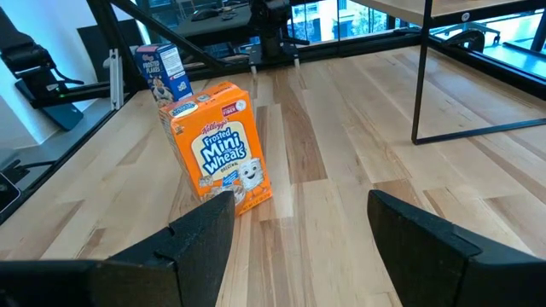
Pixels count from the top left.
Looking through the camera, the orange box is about 236 millimeters away.
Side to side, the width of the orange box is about 75 millimeters.
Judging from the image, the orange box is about 128 millimeters long.
